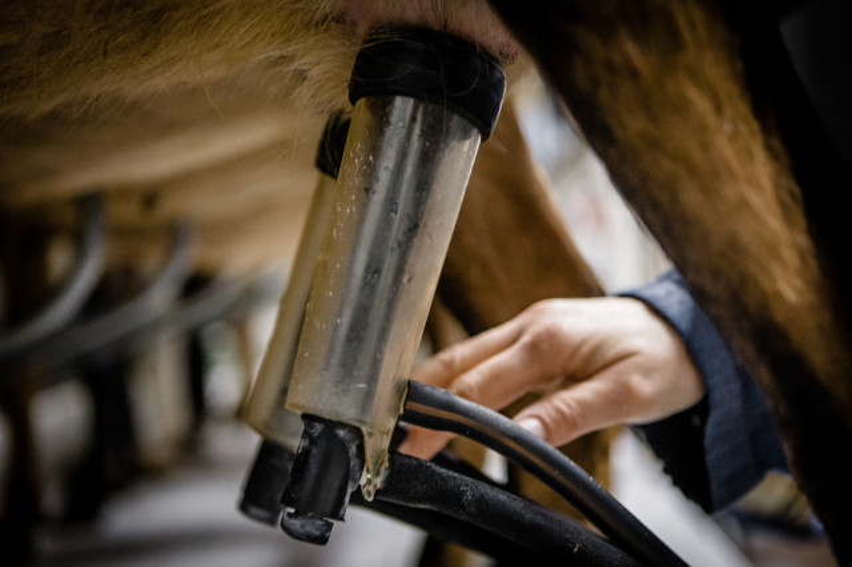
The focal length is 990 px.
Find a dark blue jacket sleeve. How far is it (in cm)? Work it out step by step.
Location: (719, 419)
Edges: (671, 270), (735, 499)
Size in the image = √((735 - 671)² + (499 - 270)²) = 238 px
Actual size ≈ 13.0 cm
Distance = focal length · actual size / size in the image = 990 · 13.0 / 238 = 54.1 cm
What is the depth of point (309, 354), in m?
0.386
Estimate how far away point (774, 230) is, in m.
0.389
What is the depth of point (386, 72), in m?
0.385
